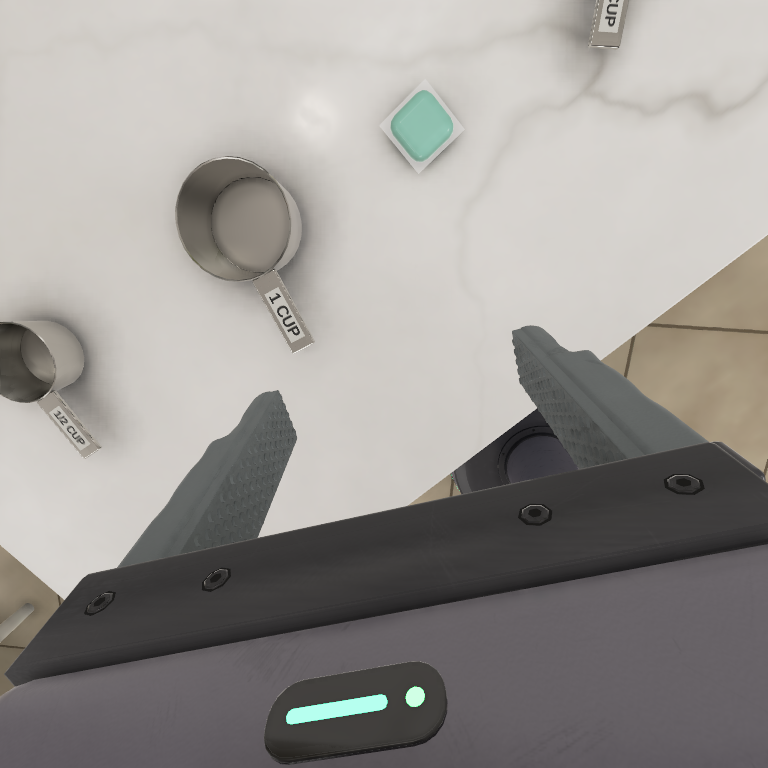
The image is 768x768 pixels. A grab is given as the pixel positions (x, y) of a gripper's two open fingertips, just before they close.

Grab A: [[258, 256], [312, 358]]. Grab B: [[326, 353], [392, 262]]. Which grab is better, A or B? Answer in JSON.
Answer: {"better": "A", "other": "slips"}

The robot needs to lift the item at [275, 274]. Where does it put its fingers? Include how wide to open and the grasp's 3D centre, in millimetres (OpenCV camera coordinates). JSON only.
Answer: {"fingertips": [[244, 291], [308, 195]], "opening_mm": 90, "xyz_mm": [-84, -108, 349]}

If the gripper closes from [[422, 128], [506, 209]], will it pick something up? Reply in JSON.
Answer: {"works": false, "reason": "finger_hits_object"}

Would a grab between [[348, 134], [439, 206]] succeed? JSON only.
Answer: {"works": false, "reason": "slips"}

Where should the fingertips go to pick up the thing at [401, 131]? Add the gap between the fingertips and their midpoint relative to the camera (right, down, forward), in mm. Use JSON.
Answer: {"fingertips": [[387, 163], [457, 96]], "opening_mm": 67, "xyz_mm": [28, -187, 334]}

